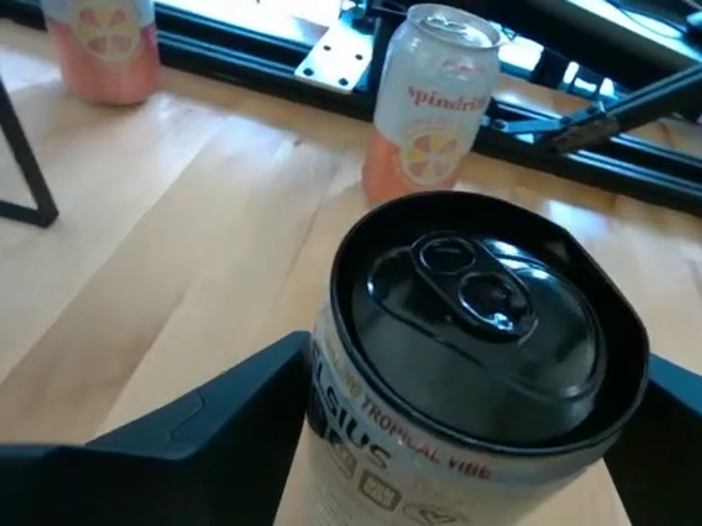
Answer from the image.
distance to the point at (x=674, y=145) minus distance to the point at (x=689, y=484) (inches): 16.0
extra depth of the point at (x=701, y=259) over the point at (x=359, y=306) (inches): 10.5
distance camera to the peach Spindrift can at (x=433, y=103) (inches): 10.2
nearest to cam (the point at (x=619, y=447)|the point at (x=272, y=84)): point at (x=619, y=447)
the point at (x=70, y=383) camera range (inches): 8.6
distance between the peach Spindrift can at (x=433, y=103) and the point at (x=70, y=383) (inches): 8.8
line length the point at (x=619, y=447) to the point at (x=359, y=306) (inches): 2.1
